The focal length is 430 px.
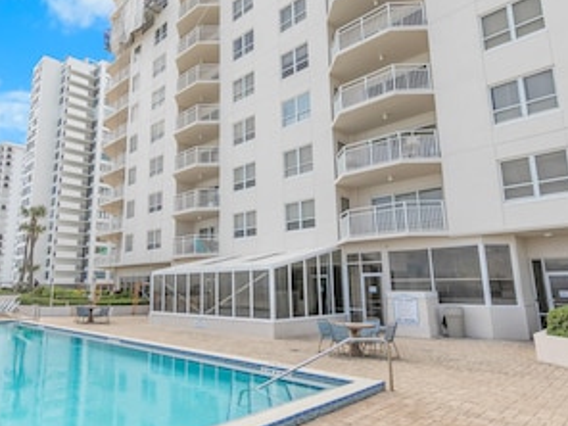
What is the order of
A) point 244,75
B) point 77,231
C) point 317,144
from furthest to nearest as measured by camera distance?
1. point 77,231
2. point 244,75
3. point 317,144

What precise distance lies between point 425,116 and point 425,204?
373 cm

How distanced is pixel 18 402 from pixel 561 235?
16360mm

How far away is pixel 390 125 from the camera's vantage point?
60.4 feet

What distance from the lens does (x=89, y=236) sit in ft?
198

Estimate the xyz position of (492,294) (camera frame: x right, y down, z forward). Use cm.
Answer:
(677, 272, 1501)

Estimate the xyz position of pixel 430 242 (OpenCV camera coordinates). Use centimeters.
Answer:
(522, 109, 1631)

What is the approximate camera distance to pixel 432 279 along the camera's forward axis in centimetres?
1626

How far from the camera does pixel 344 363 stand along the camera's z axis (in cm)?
1048

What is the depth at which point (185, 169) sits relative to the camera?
2452cm

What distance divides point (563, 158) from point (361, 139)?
7.54 m

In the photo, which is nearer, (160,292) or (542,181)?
(542,181)

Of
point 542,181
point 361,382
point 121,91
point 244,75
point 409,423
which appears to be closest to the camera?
point 409,423

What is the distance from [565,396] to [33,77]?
8324cm

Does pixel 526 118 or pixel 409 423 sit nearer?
pixel 409 423

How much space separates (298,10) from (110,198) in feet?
65.7

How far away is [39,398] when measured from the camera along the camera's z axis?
8.61 meters

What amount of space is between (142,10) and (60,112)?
44.2 metres

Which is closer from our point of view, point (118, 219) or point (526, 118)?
point (526, 118)

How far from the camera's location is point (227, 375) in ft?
33.9

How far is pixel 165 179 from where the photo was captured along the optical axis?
26.9m

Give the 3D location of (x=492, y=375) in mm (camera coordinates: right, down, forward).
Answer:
(4169, 3331, 9256)

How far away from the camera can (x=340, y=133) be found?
62.5 ft
